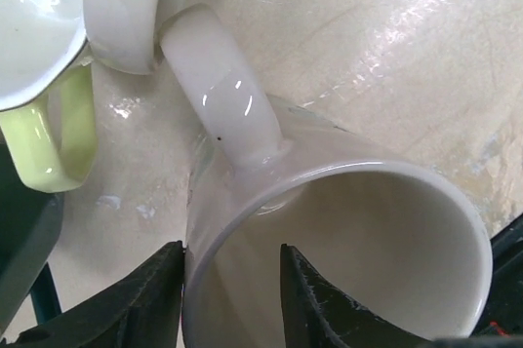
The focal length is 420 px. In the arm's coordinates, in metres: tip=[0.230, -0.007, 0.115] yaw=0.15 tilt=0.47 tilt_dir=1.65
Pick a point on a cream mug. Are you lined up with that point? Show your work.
Cream mug: pixel (361, 241)
Going straight down, the gripper lands at: (232, 160)
Offset right in the picture ≈ 0.058 m
Offset up in the picture ≈ -0.013 m
Picture right, in the arm's axes = (cos(yaw), sin(yaw)) = (cos(0.15), sin(0.15)) = (0.989, 0.149)
Picture up, in the arm's axes = (-sin(yaw), cos(yaw)) = (-0.149, 0.989)
Move = offset right × picture right + offset up × picture up = 0.058 × (0.989, 0.149) + (-0.013) × (-0.149, 0.989) = (0.059, -0.004) m
New position = tip + move = (0.230, -0.007) + (0.059, -0.004) = (0.289, -0.011) m
Length of the move = √(0.059² + (-0.004)²) = 0.059 m
Lined up (within 0.02 m)? 0.059 ≥ 0.02, so no
